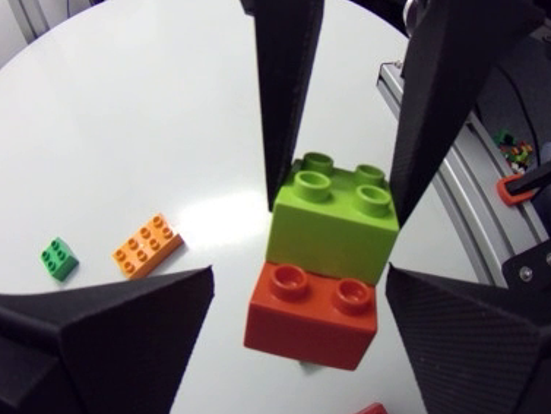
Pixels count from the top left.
- measured depth of the attached red brick at [312, 315]: 2.9 inches.
- the green brick at [335, 214] range from camera: 3.1 inches.
- depth at the surface at [341, 242]: 3.2 inches.
- the surface at [136, 171] compared to the surface at [79, 262], nearer: The surface at [79, 262].
- the surface at [348, 18] depth: 19.5 inches.
- the surface at [46, 214] depth (from camera): 13.0 inches.
